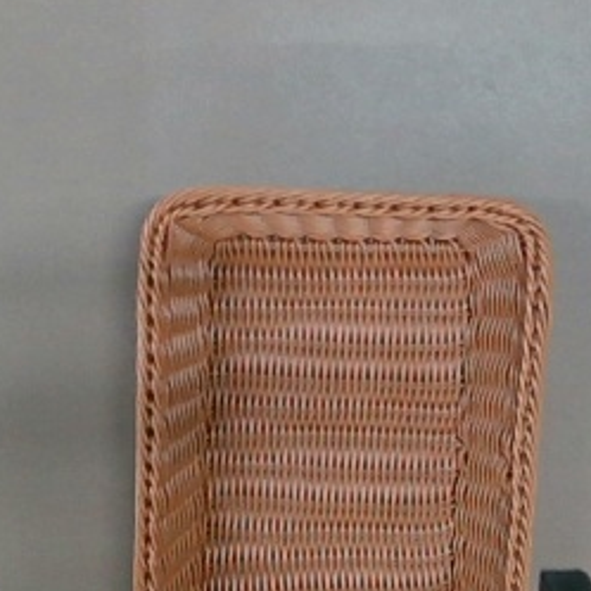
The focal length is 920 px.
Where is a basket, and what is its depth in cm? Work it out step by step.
Location: (342, 347)
Edge pixels: (142, 454), (533, 469)
Apparent size = √((533 - 142)² + (469 - 454)²) = 391 px
Actual size ≈ 23.9 cm
Depth = focal length × actual size / apparent size = 920 × 23.9 / 391 = 56.2 cm
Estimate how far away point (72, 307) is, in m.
0.602
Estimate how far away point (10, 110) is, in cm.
58.6
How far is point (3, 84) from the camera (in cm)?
58.4
